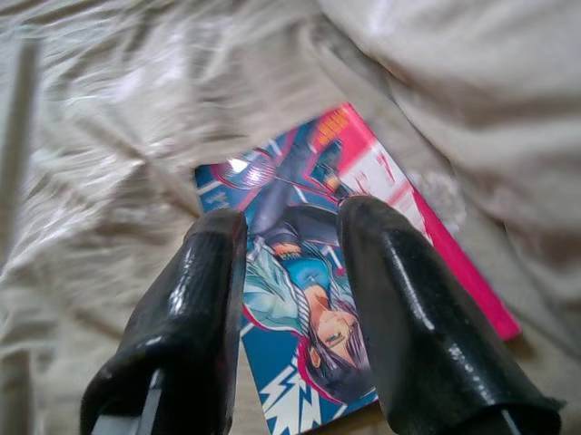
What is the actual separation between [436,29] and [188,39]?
1.068 ft

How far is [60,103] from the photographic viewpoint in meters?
0.44

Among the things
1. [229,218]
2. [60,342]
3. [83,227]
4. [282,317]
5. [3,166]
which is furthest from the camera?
[3,166]

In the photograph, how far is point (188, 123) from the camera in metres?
0.35

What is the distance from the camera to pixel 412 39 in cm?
24.8

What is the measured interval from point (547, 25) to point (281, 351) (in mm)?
227

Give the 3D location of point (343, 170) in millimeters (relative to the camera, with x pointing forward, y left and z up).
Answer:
(270, -42, 33)

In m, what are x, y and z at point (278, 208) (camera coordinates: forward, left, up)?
(0.270, 0.007, 0.005)

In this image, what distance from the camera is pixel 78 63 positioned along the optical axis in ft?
1.58

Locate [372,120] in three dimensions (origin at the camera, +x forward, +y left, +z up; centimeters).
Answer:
(29.1, -6.9, 7.7)

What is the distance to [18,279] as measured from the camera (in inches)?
11.82

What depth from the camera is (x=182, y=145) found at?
337mm

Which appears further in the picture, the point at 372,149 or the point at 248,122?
the point at 248,122

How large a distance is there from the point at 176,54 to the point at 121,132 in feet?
0.43

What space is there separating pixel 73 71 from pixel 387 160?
0.44 metres

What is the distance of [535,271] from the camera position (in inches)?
7.44

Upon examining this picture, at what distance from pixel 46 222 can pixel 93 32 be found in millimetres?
329

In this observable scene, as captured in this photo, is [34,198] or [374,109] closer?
[374,109]

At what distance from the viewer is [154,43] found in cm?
46.7

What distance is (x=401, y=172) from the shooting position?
25.5 cm

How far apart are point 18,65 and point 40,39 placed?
2.20 inches

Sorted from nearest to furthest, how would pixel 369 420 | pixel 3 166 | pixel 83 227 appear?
pixel 369 420
pixel 83 227
pixel 3 166

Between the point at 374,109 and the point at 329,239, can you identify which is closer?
the point at 329,239
